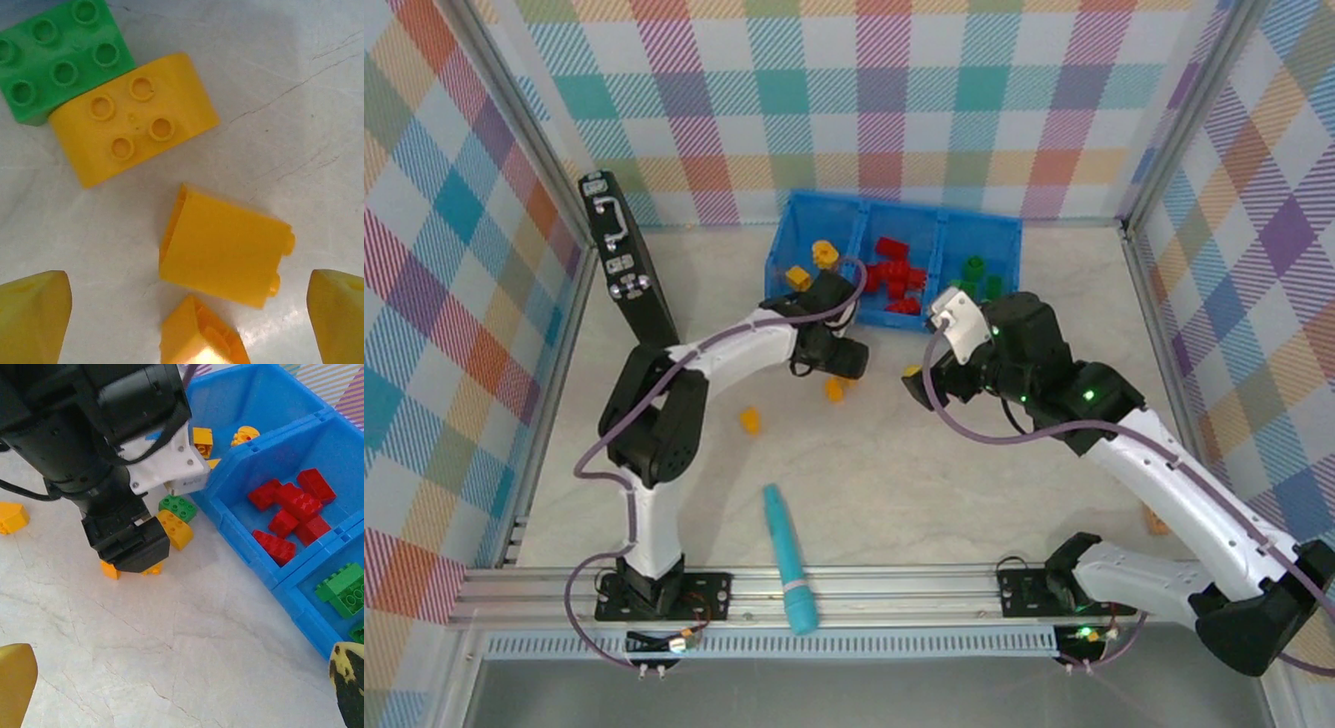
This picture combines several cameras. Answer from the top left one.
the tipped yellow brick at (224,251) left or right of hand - right
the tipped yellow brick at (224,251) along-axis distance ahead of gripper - 0.8 inches
